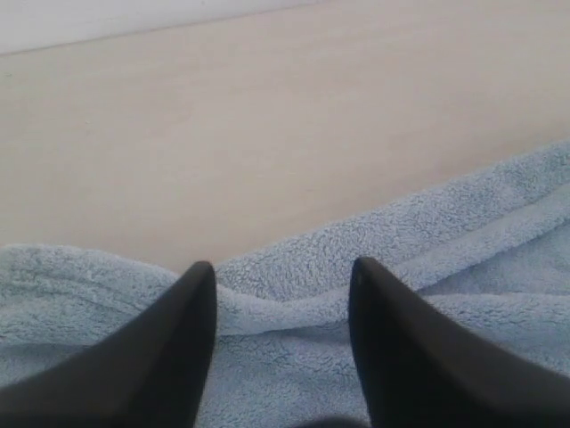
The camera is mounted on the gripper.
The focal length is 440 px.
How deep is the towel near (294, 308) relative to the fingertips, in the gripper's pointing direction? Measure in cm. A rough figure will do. Approx. 8 cm.
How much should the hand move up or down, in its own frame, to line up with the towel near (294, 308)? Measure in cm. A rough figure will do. 6 cm down.
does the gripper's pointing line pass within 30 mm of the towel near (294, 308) No.
